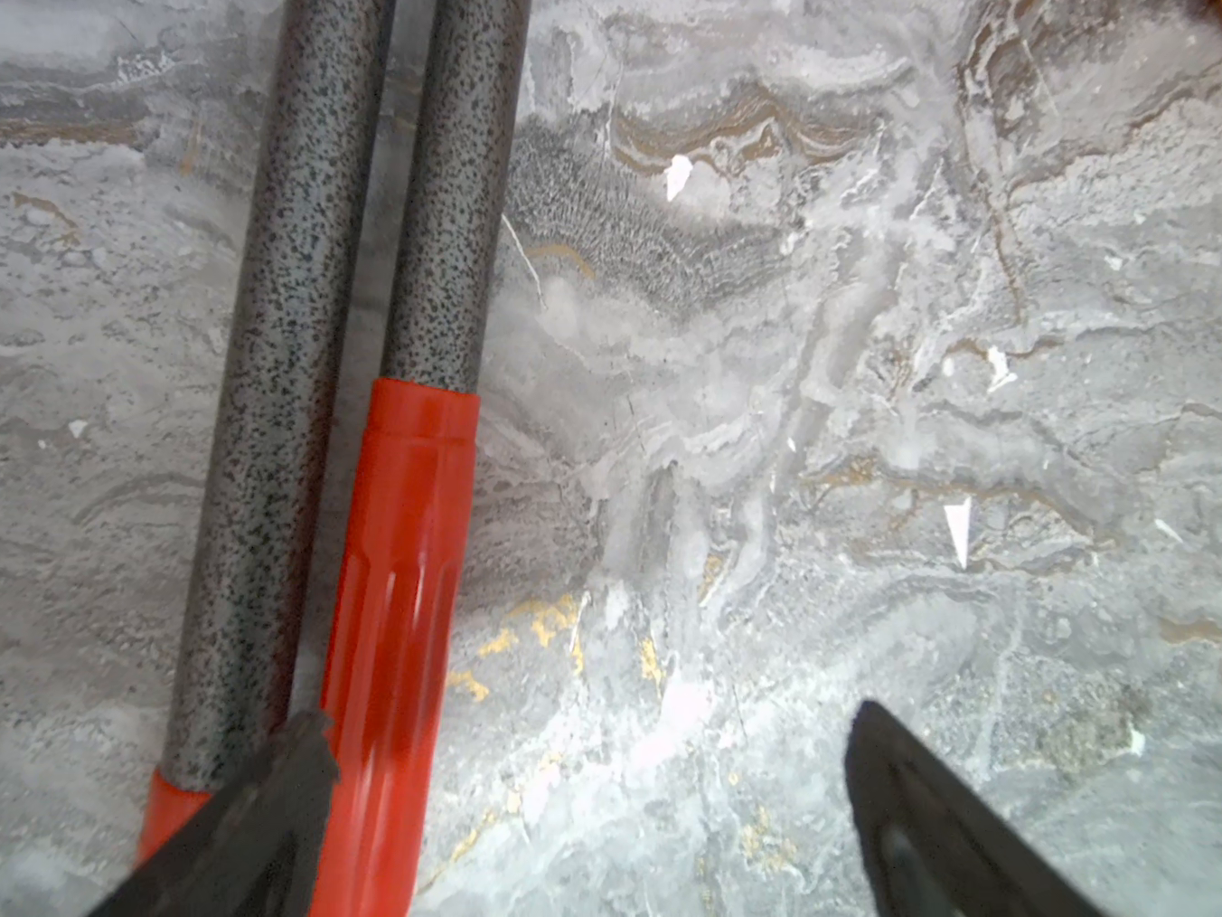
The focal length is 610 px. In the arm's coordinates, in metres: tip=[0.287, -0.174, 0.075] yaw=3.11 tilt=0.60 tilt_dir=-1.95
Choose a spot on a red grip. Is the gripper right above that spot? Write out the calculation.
Red grip: at (382, 688)
Spot straight below the gripper: (535, 619)
Error right in the picture ≈ -0.035 m
Error up in the picture ≈ -0.004 m
Picture right, in the arm's axes = (cos(yaw), sin(yaw)) = (cos(3.11), sin(3.11)) = (-1.000, 0.032)
Picture up, in the arm's axes = (-sin(yaw), cos(yaw)) = (-0.032, -1.000)
Move = error right × picture right + error up × picture up = -0.035 × (-1.000, 0.032) + (-0.004) × (-0.032, -1.000) = (0.035, 0.003) m
New position = tip + move = (0.287, -0.174) + (0.035, 0.003) = (0.322, -0.171) m
Distance to move = √(0.035² + 0.003²) = 0.035 m
Lined up (within 0.02 m)? 0.035 ≥ 0.02, so no
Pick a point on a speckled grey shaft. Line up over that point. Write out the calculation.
Speckled grey shaft: at (437, 319)
Spot straight below the gripper: (535, 619)
Error right in the picture ≈ -0.025 m
Error up in the picture ≈ 0.066 m
Picture right, in the arm's axes = (cos(yaw), sin(yaw)) = (cos(3.11), sin(3.11)) = (-1.000, 0.032)
Picture up, in the arm's axes = (-sin(yaw), cos(yaw)) = (-0.032, -1.000)
Move = error right × picture right + error up × picture up = -0.025 × (-1.000, 0.032) + 0.066 × (-0.032, -1.000) = (0.023, -0.067) m
New position = tip + move = (0.287, -0.174) + (0.023, -0.067) = (0.310, -0.241) m
Distance to move = √(0.023² + (-0.067)²) = 0.071 m
Already lined up (within 0.02 m)? 0.071 ≥ 0.02, so no
